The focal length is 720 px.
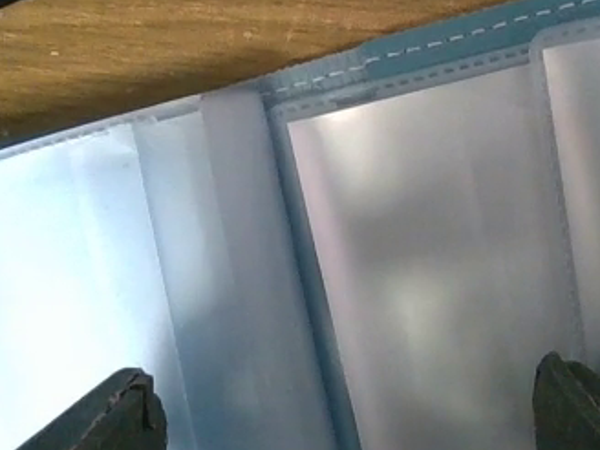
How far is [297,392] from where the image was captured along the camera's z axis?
0.10m

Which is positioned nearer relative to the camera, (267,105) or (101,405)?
(101,405)

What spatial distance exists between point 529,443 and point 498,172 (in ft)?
0.12

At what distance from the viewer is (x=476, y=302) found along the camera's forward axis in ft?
0.32

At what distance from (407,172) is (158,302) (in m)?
0.04

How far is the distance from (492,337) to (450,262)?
0.038ft

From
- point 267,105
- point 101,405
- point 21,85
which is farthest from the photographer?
point 21,85

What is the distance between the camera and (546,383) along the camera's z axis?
0.09 m

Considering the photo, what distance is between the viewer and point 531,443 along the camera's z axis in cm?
9.7

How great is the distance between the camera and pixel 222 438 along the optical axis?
0.334ft

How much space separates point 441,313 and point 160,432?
42mm

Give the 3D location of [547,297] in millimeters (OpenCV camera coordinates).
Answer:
(33, 9, 94)

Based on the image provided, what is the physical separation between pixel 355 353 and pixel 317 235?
1.8 cm

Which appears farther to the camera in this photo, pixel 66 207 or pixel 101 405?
pixel 66 207

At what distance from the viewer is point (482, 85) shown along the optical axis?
0.308ft

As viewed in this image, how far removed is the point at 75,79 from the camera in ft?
0.40

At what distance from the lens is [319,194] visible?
0.335 ft

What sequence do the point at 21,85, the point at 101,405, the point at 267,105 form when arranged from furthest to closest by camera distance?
the point at 21,85, the point at 267,105, the point at 101,405

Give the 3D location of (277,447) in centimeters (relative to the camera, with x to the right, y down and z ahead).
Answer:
(-0.3, 3.0, 10.1)

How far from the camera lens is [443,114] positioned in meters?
0.10

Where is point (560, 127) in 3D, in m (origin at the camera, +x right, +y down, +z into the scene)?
(0.034, -0.013, 0.090)

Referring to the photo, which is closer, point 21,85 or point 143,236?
point 143,236
